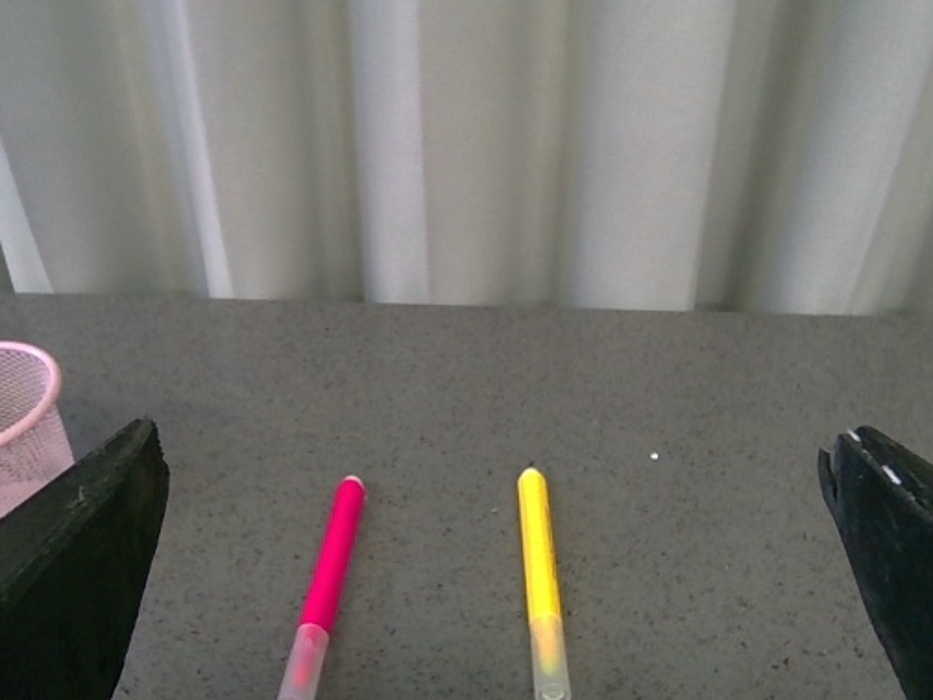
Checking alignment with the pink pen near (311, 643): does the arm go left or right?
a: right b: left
b

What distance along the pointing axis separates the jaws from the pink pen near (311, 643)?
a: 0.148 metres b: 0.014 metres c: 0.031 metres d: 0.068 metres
a

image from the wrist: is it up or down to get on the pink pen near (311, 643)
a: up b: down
b

